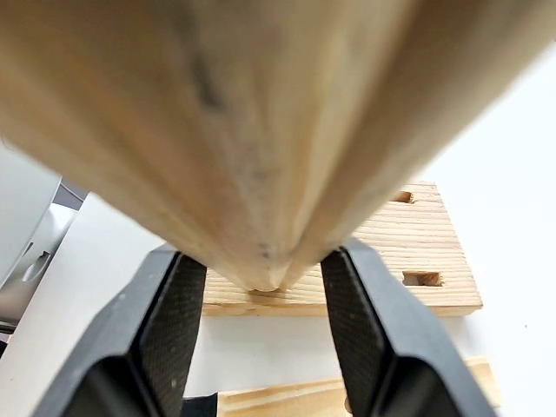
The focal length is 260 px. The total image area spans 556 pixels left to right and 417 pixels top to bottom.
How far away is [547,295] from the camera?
23.5cm

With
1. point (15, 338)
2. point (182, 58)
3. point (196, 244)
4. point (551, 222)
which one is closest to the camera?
point (182, 58)

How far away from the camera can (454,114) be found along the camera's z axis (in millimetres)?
43

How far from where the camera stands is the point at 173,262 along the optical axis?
73 mm

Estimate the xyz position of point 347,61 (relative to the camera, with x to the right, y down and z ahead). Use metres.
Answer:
(0.011, -0.023, 0.038)

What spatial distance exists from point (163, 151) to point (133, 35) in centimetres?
1.6

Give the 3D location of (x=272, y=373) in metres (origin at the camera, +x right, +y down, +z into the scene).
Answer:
(0.000, 0.107, 0.188)

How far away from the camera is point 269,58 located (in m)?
0.036

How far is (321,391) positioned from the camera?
16.9 centimetres

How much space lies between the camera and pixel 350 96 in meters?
0.041

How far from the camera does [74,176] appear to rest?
0.046m

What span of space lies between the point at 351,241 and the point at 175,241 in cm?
4.9

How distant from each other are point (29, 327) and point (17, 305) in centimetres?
2.1

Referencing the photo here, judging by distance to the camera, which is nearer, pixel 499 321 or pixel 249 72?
pixel 249 72

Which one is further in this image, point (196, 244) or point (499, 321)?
point (499, 321)

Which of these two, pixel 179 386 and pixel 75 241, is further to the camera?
pixel 75 241

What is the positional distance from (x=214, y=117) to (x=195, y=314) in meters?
0.062

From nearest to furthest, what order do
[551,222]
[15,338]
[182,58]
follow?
1. [182,58]
2. [15,338]
3. [551,222]

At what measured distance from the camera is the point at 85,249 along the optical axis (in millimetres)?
221

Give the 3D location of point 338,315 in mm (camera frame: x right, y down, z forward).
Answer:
(19, 26, 75)

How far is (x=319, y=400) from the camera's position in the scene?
166 mm

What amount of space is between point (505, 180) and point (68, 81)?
396mm
